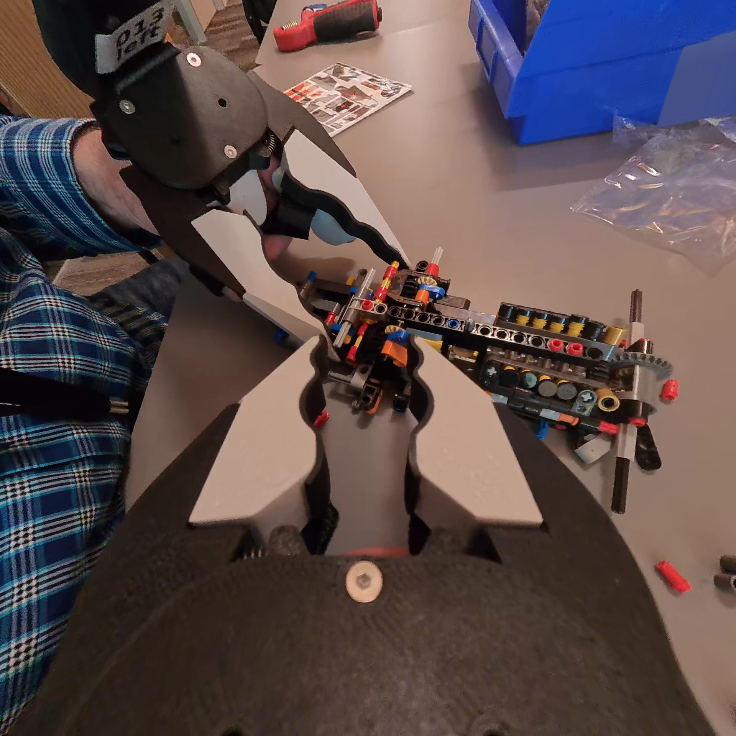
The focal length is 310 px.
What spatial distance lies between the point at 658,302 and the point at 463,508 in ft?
0.675

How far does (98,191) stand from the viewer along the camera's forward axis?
197 mm

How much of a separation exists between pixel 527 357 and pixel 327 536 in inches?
5.24

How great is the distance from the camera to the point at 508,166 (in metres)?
0.263

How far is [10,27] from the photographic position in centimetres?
36.5

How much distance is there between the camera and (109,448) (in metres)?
0.174

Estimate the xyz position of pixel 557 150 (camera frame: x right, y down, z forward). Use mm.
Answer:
(161, -185, 262)

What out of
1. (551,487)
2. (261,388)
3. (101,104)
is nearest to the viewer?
(551,487)

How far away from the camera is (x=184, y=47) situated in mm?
146

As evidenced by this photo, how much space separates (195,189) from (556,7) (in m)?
0.244

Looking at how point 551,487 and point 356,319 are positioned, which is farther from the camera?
point 356,319

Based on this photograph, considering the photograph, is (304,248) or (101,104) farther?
(304,248)

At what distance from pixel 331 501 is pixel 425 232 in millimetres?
205

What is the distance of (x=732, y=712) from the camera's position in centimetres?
10.8

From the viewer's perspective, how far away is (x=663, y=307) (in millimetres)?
182

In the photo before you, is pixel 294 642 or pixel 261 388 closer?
pixel 294 642

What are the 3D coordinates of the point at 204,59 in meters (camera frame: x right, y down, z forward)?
(-0.078, -0.148, 0.148)

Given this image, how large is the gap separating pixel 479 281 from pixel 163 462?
23.3cm

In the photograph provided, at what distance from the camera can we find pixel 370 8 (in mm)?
420

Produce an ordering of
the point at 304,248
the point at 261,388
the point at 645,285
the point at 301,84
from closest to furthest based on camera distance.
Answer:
the point at 261,388 < the point at 645,285 < the point at 304,248 < the point at 301,84

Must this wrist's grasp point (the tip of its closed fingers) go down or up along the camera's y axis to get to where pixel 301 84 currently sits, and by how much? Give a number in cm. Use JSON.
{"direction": "up", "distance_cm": 35.6}

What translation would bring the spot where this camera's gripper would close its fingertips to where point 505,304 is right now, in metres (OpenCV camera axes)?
(0.071, -0.018, 0.009)

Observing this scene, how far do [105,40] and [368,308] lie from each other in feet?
0.459

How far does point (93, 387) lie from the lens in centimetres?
17.9

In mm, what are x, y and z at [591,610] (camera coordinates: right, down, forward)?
(36, 39, 50)

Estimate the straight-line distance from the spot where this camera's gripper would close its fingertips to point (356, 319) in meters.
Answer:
0.029

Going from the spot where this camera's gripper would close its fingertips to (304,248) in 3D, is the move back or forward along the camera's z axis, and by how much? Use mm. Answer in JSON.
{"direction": "forward", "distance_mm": 104}
